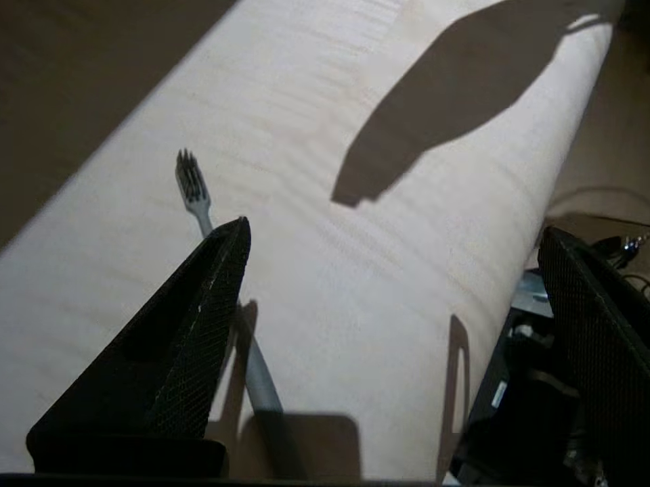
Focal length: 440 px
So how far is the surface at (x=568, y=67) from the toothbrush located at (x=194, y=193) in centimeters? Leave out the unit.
22.9
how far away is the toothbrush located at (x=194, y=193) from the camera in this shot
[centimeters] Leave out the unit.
20.1
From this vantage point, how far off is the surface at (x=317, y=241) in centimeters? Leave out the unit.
20.3
